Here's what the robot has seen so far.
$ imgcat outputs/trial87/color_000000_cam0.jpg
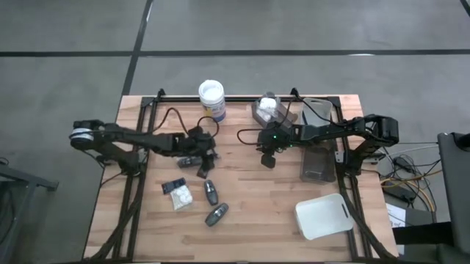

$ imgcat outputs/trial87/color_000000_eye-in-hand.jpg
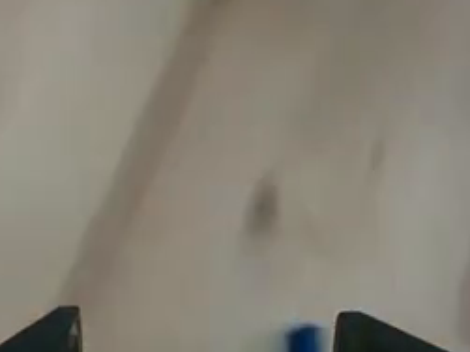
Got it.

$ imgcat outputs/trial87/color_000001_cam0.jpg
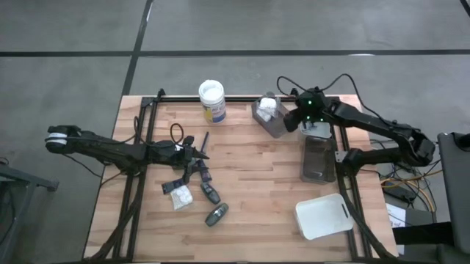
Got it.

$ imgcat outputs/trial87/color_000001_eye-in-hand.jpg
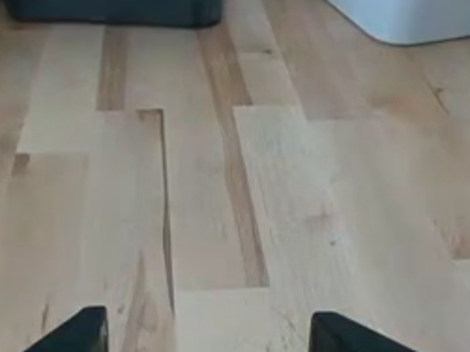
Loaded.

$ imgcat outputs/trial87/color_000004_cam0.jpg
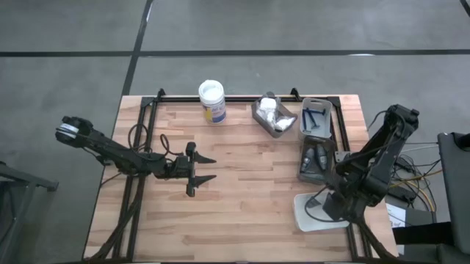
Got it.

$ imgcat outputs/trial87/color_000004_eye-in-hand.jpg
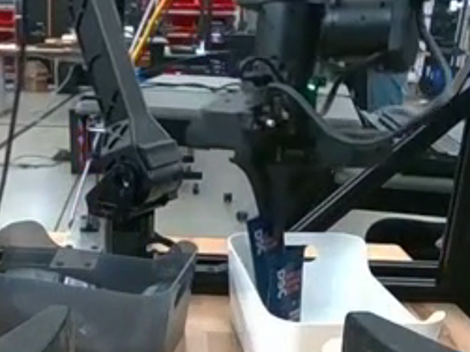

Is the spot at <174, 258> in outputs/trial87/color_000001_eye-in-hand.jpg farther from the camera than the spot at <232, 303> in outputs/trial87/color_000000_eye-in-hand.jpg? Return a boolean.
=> True
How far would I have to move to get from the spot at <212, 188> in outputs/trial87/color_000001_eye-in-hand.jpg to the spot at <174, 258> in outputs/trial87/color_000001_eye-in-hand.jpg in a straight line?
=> 57 millimeters.
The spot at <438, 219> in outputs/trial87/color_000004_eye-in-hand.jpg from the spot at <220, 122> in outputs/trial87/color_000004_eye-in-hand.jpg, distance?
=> 570 millimeters.
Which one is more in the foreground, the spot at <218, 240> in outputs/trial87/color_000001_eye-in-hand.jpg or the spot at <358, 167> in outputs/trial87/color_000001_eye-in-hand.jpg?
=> The spot at <218, 240> in outputs/trial87/color_000001_eye-in-hand.jpg.
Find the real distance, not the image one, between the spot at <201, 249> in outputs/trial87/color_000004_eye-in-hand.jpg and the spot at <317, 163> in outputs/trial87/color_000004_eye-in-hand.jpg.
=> 279 millimeters.
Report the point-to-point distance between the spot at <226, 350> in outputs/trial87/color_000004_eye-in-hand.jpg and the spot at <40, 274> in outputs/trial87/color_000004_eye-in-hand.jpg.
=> 197 millimeters.
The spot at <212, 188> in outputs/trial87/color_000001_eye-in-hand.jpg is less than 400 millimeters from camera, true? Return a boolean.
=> True
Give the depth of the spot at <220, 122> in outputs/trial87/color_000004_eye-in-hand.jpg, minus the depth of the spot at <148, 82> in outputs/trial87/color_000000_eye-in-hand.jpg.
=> 296 millimeters.
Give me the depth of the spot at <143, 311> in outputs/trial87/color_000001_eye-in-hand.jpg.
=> 254 millimeters.
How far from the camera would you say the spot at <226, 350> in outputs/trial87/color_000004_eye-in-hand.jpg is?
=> 540 millimeters.
